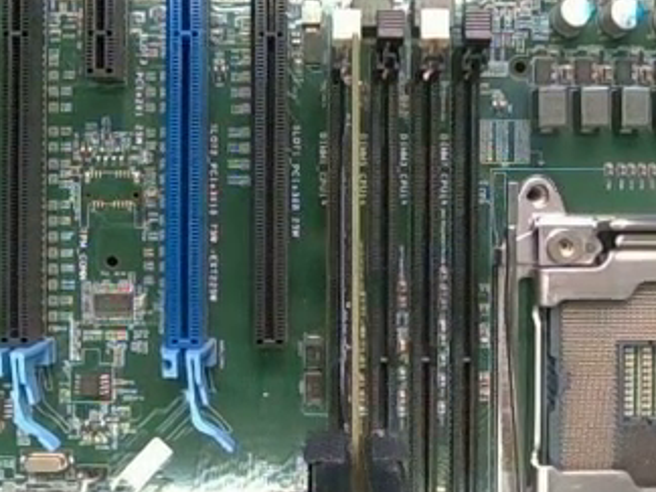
| range to the surface at [567, 351] (mm) | 202 |
| sensor-to-surface at [31, 243] distance (mm) | 197 |
| the surface at [412, 272] range from camera (mm) | 201 |
| the surface at [567, 351] → the surface at [31, 243] length (mm) | 136 |
| real distance the surface at [412, 272] to the surface at [606, 23] (mm) | 79 |
| Euclidean the surface at [472, 353]–the surface at [371, 397] (mm) | 28 |
| depth of the surface at [371, 397] (mm) | 203 |
